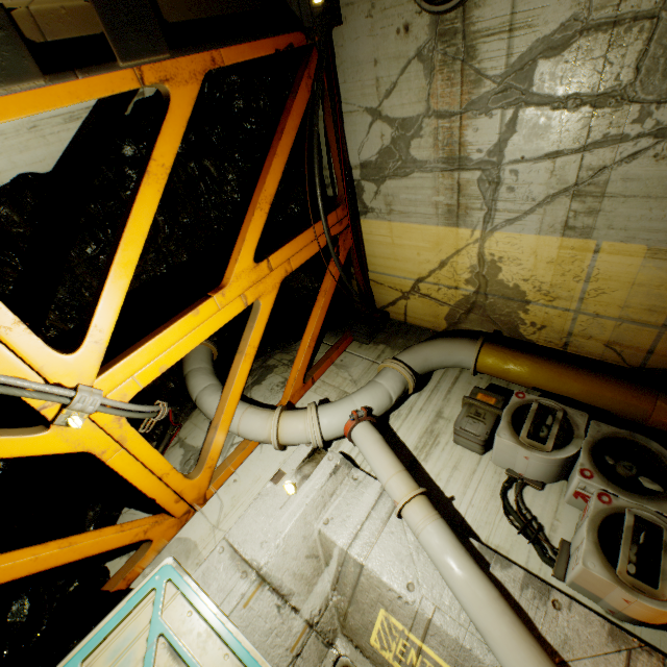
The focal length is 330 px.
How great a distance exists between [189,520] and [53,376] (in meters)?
2.83

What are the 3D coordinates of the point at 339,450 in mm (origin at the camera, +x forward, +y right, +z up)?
(4938, 85, -1736)

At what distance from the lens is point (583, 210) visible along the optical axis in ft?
12.4

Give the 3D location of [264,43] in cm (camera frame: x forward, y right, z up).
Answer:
(359, -75, 312)

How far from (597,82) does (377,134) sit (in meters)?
2.45

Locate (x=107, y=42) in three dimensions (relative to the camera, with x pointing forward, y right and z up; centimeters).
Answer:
(270, -182, 236)

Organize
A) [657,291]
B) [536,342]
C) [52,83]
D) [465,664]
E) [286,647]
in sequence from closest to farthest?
[52,83]
[465,664]
[286,647]
[657,291]
[536,342]

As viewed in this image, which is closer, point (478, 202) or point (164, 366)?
point (164, 366)

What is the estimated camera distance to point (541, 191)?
3.90m

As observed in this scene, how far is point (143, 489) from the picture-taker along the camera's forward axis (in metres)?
3.91

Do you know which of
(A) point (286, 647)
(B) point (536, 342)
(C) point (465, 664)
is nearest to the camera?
(C) point (465, 664)

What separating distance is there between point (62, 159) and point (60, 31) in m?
1.85

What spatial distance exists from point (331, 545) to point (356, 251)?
4398 millimetres

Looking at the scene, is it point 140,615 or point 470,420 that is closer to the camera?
point 140,615

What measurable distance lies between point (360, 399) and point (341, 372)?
4.74ft

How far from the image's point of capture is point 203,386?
16.8 feet

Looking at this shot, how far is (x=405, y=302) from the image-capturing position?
250 inches

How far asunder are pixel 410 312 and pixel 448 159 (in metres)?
2.82

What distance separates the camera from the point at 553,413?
13.5 feet

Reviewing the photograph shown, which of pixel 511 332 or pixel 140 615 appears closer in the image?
pixel 140 615

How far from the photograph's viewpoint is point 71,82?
98.7 inches

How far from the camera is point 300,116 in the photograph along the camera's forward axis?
422cm

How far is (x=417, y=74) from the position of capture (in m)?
3.92
